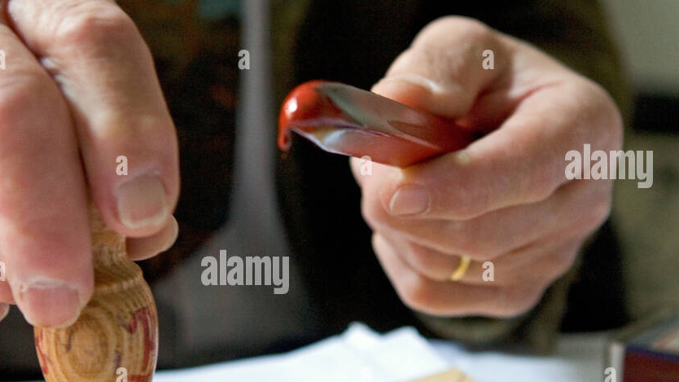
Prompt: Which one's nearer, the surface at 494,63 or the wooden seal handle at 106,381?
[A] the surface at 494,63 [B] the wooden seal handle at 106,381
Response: B

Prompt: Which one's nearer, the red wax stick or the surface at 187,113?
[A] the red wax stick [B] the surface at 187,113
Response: A

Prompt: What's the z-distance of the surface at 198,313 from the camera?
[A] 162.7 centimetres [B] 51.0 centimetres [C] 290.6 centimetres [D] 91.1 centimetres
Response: B

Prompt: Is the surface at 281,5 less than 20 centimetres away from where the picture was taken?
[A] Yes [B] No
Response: B

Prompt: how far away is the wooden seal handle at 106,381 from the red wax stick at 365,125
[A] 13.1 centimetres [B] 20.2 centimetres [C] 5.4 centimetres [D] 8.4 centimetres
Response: D

